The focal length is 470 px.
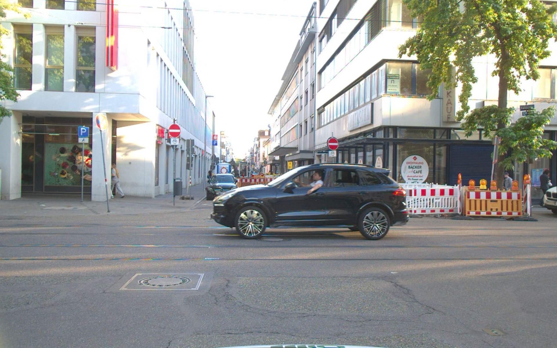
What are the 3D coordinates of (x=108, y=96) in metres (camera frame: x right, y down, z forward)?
(-7.78, -3.19, 20.94)

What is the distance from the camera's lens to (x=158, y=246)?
9499 millimetres

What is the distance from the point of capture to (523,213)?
17185mm

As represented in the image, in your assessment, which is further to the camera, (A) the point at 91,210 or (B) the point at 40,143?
(B) the point at 40,143

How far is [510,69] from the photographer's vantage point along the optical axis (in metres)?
18.5

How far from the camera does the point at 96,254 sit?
27.7ft

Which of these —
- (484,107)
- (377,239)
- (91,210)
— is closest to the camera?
(377,239)

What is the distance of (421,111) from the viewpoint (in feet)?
74.2

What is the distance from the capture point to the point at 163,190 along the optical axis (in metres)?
28.5

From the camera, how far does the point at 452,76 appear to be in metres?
18.1

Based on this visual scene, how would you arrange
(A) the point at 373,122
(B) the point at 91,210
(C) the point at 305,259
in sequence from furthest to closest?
(A) the point at 373,122 → (B) the point at 91,210 → (C) the point at 305,259

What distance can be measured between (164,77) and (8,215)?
46.2ft

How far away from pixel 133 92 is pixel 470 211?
14941 mm

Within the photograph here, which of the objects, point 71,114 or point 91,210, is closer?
point 91,210

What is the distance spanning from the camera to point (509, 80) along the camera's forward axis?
756 inches

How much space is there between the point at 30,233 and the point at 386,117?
1624 centimetres

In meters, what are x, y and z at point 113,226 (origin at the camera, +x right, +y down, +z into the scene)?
(-4.62, 1.42, 12.75)

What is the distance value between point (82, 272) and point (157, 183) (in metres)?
21.7

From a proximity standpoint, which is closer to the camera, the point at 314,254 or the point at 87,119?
the point at 314,254

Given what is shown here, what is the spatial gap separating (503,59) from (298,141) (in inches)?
1423

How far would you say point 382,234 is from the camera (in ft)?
36.0

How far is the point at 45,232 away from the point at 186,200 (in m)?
13.4

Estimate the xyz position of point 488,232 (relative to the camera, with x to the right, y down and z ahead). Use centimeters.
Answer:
(545, 155, 1246)
